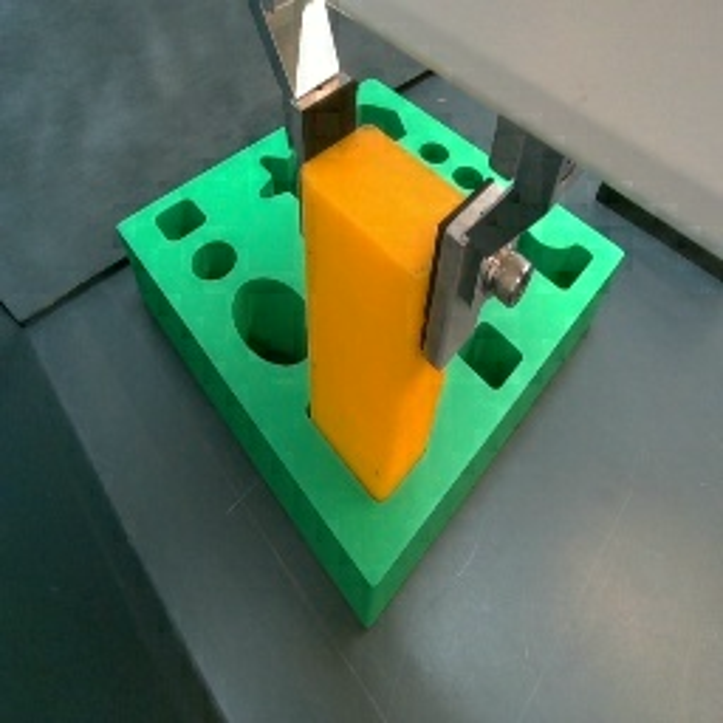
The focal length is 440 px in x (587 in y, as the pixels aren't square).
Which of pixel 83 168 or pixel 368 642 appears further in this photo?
pixel 83 168

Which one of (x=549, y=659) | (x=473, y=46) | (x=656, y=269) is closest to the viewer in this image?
(x=473, y=46)

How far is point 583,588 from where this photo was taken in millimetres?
228

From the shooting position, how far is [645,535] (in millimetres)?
243

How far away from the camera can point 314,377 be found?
7.29 inches

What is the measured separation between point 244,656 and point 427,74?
1.525 ft

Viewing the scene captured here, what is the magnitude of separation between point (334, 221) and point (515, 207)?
53 millimetres

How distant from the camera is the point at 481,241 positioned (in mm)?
103

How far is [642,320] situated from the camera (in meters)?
0.321

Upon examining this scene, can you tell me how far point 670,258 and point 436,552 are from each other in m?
0.281

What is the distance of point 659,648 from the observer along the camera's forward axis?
0.707 feet

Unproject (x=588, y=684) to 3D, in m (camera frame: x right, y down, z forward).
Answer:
(0.111, 0.114, 0.207)

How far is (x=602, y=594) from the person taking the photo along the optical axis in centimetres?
22.7

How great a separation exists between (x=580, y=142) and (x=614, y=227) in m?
0.362

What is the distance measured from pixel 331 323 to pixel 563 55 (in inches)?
4.05

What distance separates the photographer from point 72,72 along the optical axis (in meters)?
0.304

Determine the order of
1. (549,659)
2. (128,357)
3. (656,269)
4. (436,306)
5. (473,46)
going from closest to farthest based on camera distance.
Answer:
(473,46)
(436,306)
(549,659)
(128,357)
(656,269)

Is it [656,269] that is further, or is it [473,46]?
[656,269]

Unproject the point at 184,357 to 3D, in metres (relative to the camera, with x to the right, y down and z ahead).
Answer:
(-0.108, -0.004, 0.283)

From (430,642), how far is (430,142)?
0.848 ft

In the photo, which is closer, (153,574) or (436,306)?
(436,306)

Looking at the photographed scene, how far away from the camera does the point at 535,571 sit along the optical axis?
232 millimetres

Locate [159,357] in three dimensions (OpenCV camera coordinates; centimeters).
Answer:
(-12.8, -0.4, 29.2)
